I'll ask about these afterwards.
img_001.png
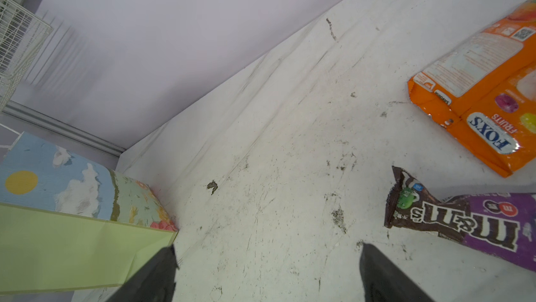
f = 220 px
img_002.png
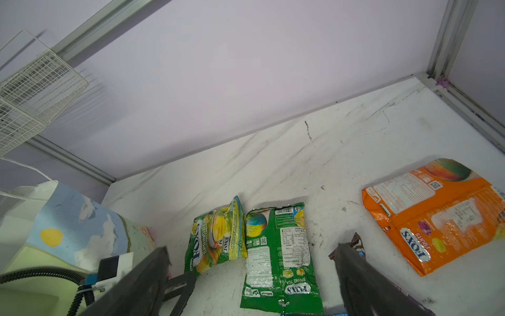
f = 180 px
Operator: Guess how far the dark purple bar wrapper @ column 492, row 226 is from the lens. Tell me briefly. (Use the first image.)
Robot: It's 17.2 cm away.
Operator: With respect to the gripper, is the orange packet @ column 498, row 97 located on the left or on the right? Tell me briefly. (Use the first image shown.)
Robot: Right, that's it.
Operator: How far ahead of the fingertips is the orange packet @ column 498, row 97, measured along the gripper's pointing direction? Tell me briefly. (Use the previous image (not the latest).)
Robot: 12.9 cm forward.
